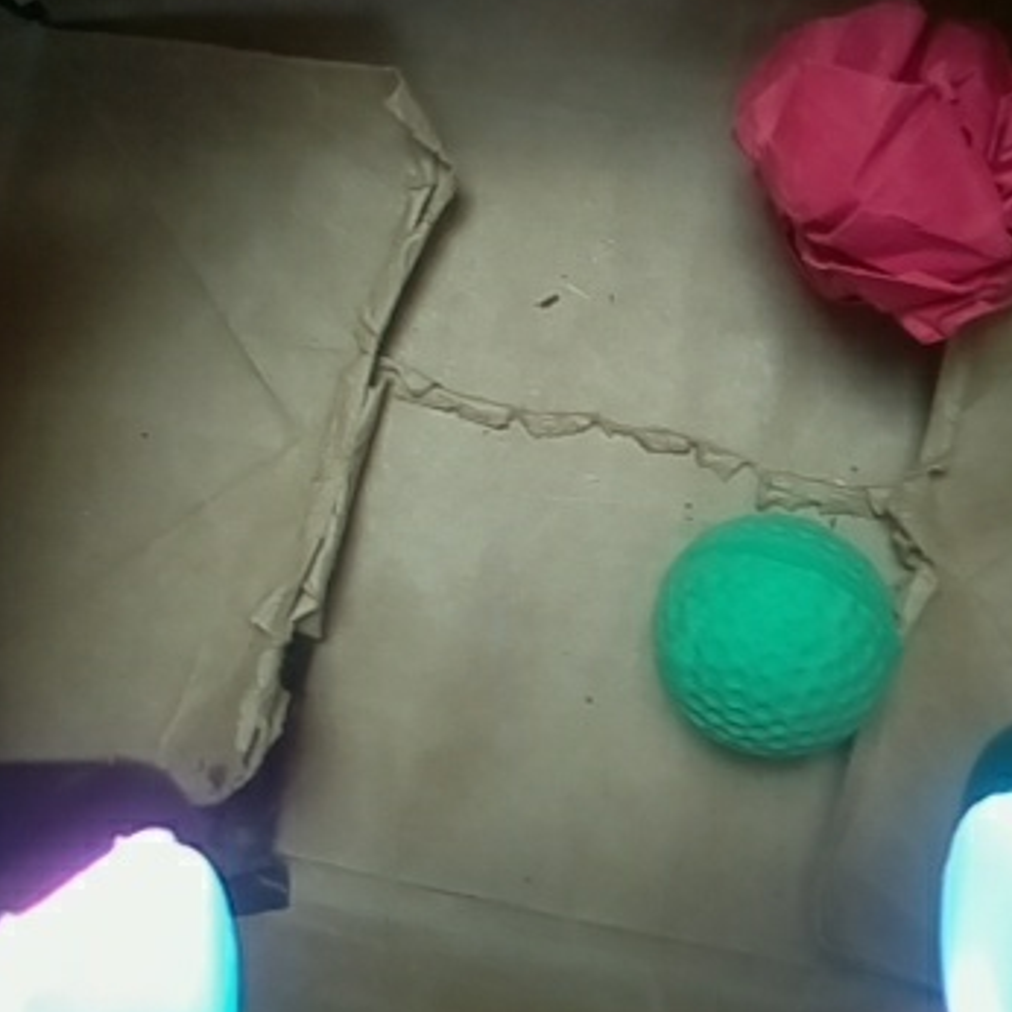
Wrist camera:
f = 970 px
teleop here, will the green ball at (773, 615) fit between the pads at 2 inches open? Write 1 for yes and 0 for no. 1
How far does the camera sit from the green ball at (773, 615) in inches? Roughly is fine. 6 inches
